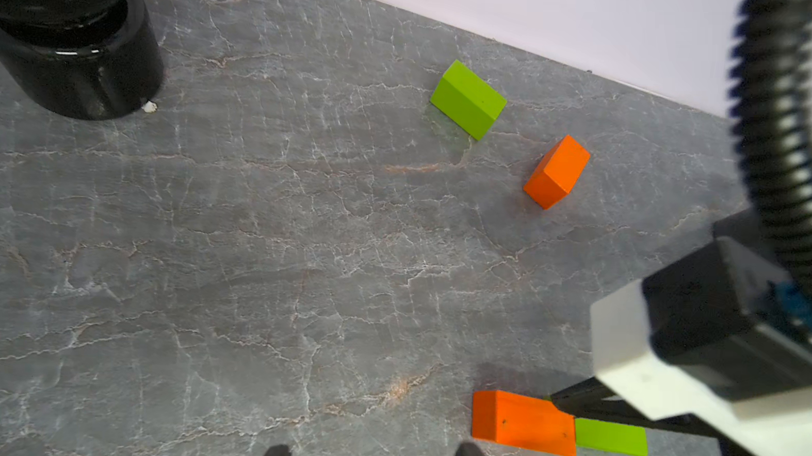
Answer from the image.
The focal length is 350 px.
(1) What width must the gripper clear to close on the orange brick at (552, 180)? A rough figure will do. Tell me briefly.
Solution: Around 35 millimetres across.
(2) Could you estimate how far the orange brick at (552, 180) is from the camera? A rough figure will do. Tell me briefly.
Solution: Around 304 millimetres.
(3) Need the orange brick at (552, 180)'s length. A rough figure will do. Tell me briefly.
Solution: Maybe 64 millimetres.
